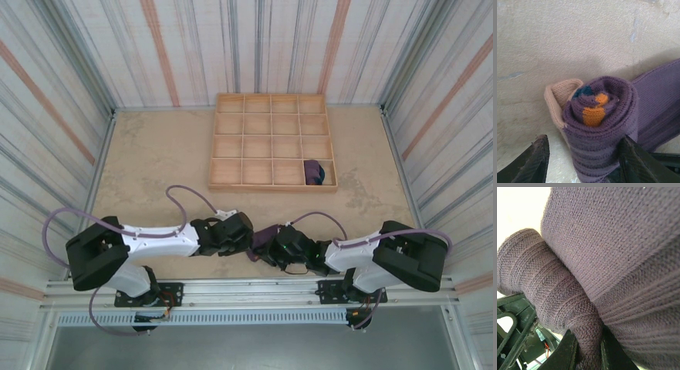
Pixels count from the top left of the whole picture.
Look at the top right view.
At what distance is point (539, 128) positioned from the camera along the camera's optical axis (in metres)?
0.10

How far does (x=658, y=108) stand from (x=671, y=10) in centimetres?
9.2

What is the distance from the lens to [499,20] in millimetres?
80

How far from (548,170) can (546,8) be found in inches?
4.52

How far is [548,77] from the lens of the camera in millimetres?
99

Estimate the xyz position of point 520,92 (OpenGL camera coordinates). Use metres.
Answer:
(-0.043, -0.001, -0.092)

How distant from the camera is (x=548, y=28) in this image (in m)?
0.09

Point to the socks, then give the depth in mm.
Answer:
(605, 114), 78 mm

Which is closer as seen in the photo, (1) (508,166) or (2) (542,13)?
(1) (508,166)

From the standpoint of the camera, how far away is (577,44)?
0.10m

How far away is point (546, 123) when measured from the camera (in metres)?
0.10

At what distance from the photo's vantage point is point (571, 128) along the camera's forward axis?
0.08 m

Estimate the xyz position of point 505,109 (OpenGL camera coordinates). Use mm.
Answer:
(-52, -11, -90)

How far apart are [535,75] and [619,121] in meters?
0.06

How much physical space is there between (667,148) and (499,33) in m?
0.20

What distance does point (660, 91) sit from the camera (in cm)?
12.5

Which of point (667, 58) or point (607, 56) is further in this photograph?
point (667, 58)

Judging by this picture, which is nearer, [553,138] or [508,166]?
[508,166]
